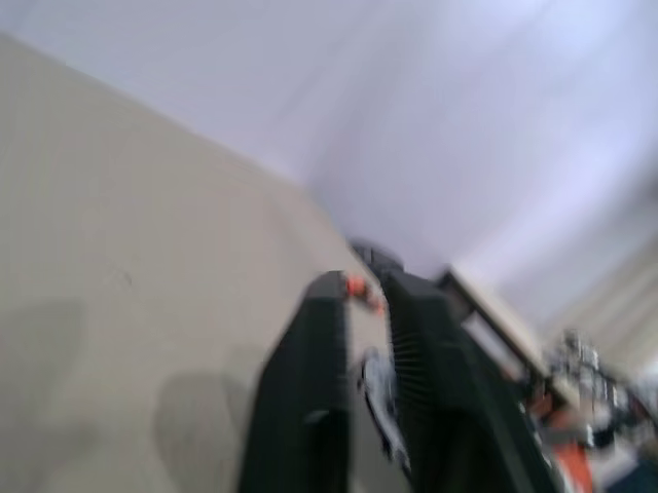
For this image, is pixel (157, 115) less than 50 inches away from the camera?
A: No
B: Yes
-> B
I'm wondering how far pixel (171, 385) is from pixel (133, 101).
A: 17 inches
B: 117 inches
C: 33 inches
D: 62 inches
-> A
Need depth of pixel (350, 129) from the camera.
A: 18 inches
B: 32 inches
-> B
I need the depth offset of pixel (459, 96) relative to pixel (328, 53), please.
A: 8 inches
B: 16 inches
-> A
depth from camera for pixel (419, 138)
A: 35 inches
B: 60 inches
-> A
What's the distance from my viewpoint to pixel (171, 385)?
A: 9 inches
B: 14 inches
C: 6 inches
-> A
